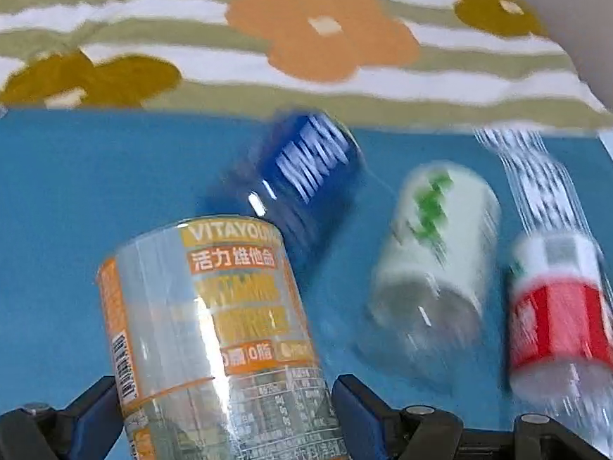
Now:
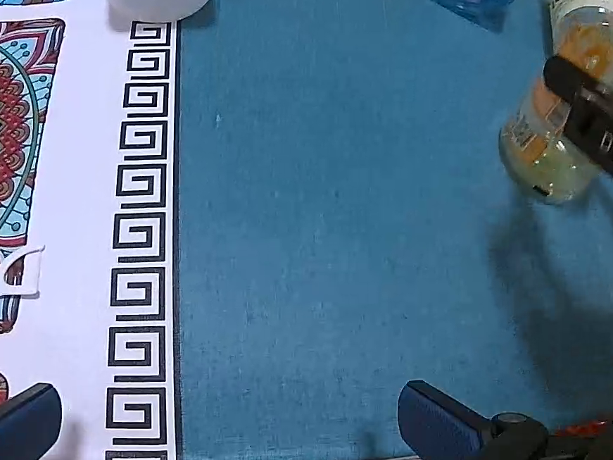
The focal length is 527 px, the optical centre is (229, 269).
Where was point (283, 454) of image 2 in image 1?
out of view
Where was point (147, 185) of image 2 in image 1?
out of view
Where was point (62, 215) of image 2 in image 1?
out of view
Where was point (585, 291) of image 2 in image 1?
out of view
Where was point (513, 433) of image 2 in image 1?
on the gripper
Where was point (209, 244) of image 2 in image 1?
out of view
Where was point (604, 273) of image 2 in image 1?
out of view
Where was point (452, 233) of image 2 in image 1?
out of view
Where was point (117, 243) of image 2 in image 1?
out of view
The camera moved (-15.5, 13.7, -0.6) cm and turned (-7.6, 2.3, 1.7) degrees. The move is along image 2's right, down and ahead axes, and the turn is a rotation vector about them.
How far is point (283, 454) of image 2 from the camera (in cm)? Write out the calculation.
In image 1: out of view, so can't triangulate
Estimated depth ≈ 18.2 cm
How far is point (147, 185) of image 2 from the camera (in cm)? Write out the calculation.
In image 1: out of view, so can't triangulate
Estimated depth ≈ 22.1 cm
